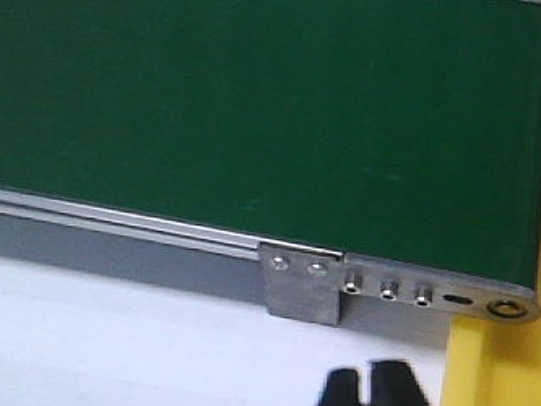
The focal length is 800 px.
Prompt: I'm wondering how far point (441, 366) is from point (413, 91). Use m. Round it.
Response: 0.13 m

Prompt: camera to point (47, 203) distance pls
Use m. Round it.
Response: 0.33 m

Prompt: dist point (246, 385) to point (392, 148), in m? Round it.
Response: 0.12 m

